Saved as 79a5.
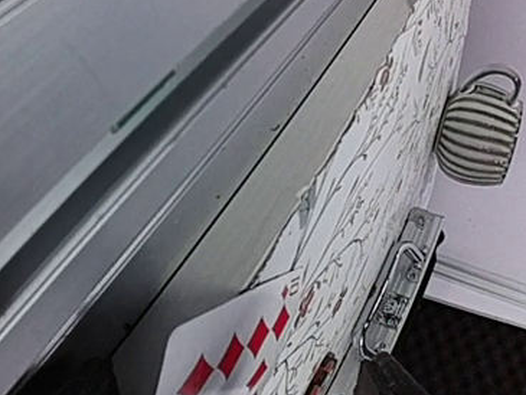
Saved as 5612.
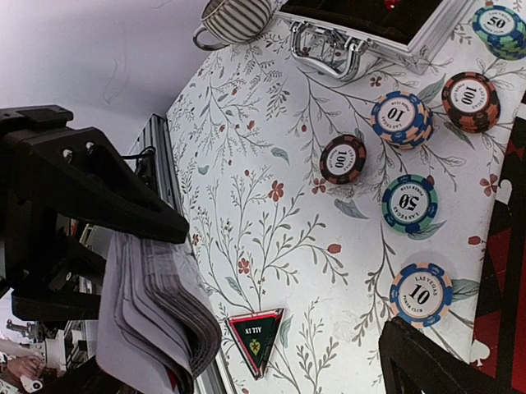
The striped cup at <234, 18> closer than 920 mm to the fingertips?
yep
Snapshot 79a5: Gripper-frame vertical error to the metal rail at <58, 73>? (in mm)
up 72 mm
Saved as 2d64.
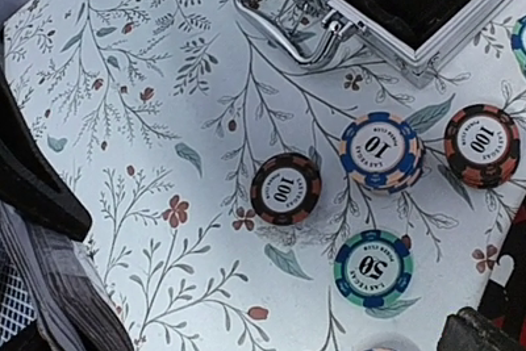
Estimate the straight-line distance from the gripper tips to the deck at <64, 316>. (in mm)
46 mm
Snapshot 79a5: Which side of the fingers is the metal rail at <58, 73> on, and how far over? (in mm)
left 19 mm
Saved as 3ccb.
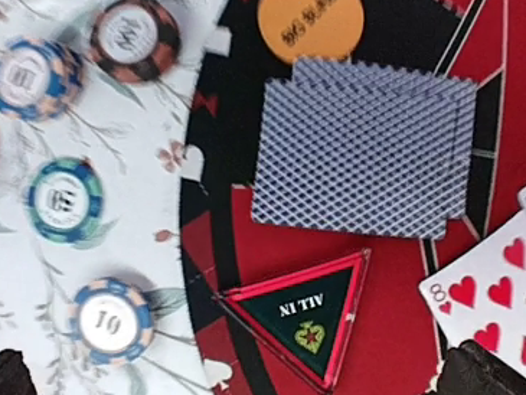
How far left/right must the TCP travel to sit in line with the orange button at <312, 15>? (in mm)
right 36 mm
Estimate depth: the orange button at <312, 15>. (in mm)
218 mm
